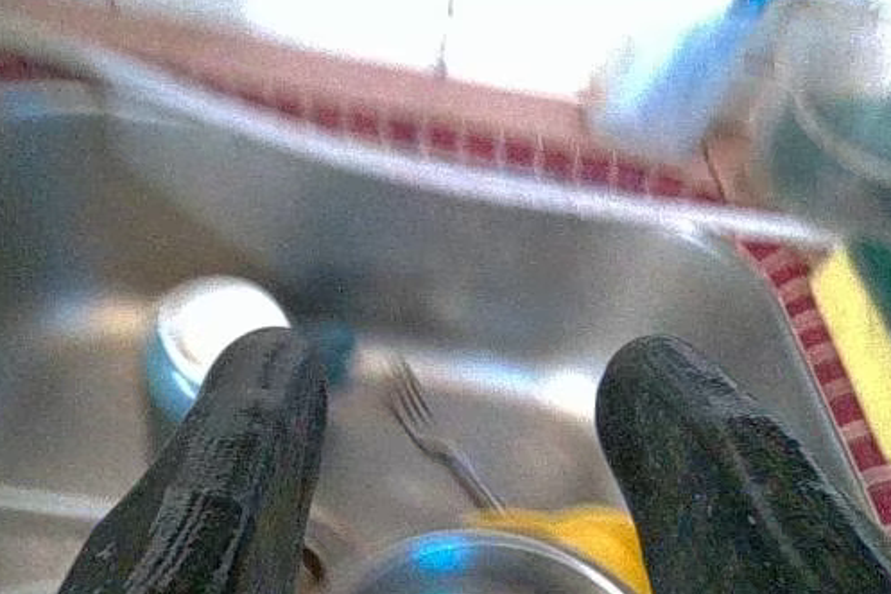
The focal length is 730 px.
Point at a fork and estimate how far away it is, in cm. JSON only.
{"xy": [407, 402], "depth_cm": 40.6}
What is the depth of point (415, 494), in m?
0.374
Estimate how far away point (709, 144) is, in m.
0.355
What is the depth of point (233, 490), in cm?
6.5
